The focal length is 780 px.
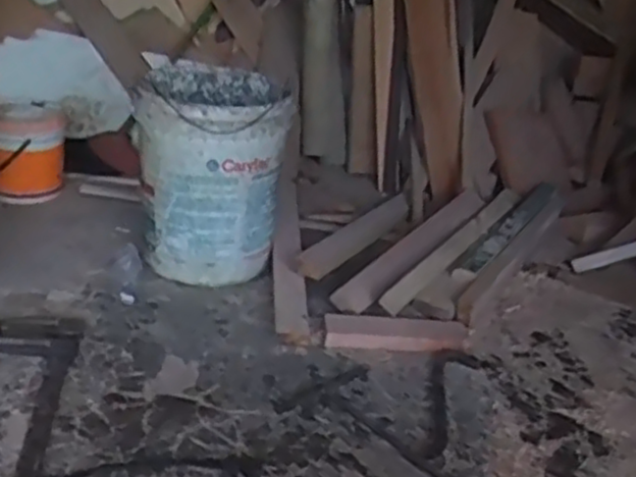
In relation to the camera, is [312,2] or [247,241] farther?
[312,2]

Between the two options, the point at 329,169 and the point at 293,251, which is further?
the point at 329,169

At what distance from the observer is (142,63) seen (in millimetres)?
2115

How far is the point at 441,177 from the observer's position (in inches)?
80.76

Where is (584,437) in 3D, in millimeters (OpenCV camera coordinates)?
(424, 317, 1254)

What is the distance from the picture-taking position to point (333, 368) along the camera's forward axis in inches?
52.56

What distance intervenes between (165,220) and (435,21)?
1048 mm

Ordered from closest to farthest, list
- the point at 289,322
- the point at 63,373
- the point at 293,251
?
the point at 63,373 < the point at 289,322 < the point at 293,251

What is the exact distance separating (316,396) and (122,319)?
38.4 cm

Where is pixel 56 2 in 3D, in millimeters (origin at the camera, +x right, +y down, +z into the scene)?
(-740, -668, 2189)

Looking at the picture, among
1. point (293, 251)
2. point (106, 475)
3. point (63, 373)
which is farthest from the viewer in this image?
point (293, 251)

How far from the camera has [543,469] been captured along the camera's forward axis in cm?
117.2

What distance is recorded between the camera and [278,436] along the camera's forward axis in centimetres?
114.8

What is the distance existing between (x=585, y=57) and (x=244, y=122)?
4.989ft

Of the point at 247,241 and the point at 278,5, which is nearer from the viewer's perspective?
the point at 247,241

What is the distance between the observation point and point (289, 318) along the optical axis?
139.3 centimetres

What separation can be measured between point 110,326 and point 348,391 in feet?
1.406

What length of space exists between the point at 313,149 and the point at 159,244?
0.782 metres

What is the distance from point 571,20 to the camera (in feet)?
8.238

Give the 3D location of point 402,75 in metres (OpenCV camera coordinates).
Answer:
(0.228, -0.441, 2.121)

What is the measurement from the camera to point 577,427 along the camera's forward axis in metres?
1.270

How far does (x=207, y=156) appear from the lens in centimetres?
138.2

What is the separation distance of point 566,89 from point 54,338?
69.80 inches
